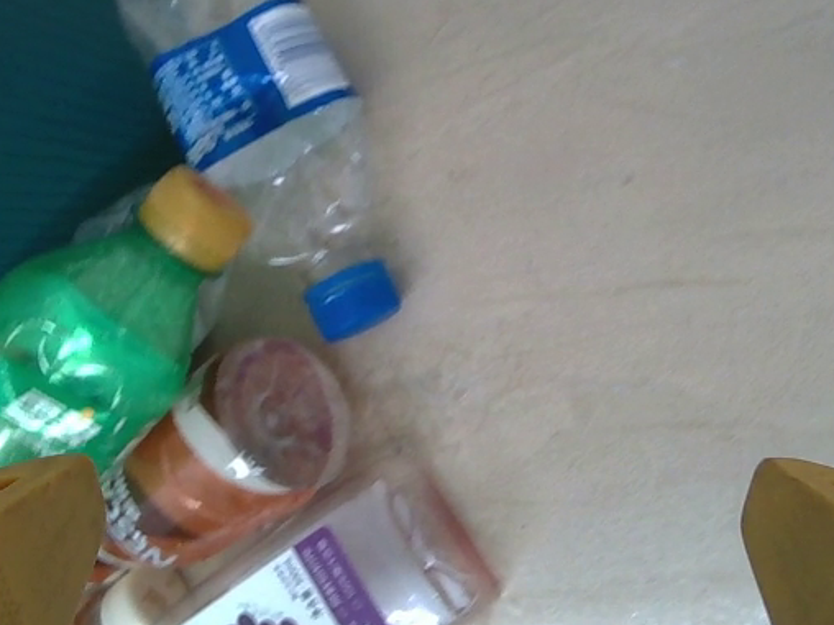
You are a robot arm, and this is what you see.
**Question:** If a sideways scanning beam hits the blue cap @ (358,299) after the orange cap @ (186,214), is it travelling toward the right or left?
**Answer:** Right

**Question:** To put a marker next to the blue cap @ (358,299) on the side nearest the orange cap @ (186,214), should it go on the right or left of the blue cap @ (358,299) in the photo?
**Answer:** Left

